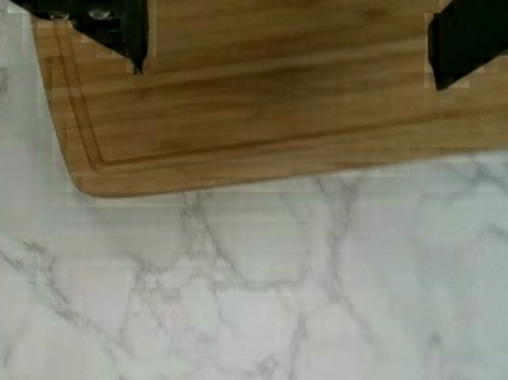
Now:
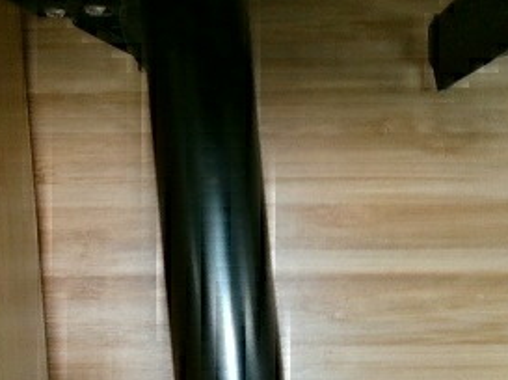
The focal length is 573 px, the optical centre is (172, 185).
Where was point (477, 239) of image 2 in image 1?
[327, 50]
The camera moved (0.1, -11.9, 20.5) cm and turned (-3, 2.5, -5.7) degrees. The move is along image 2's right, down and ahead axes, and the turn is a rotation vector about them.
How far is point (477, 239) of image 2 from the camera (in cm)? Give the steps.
Same point in image 1: (327, 50)
Lens distortion: small
Without the rotation = (327, 50) rotated by (3, -2.5, 5.7) degrees = (316, 35)
Shift in y = 35 - 239 = -204 px
Pixels from centre = 35 - 185 = -150 px
Depth = (focal length · move down - pixels from centre · move ahead) / shift = (573 · (-11.9) - (-150) · 20.5) / (-204) = (-6818.7 - (-3075)) / (-204) = -3743.7 / (-204) = 18.4 cm
